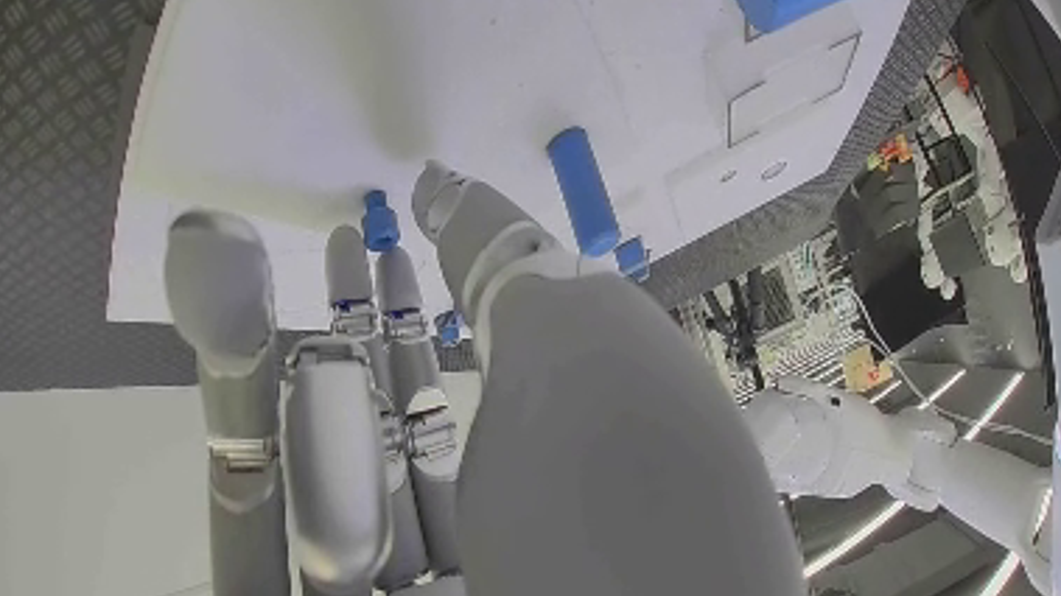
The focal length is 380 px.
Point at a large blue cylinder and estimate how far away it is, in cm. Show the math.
Position in the image: (580, 183)
Edges: (564, 132), (604, 252)
Span in pixels = √((604 − 564)² + (252 − 132)²) = 126 px
Physical span ≈ 4.3 cm
Depth = focal length × physical span ÷ span in pixels = 380 × 4.3 ÷ 126 = 13.0 cm
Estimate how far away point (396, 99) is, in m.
0.108
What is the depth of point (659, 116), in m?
0.152
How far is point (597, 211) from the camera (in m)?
0.131
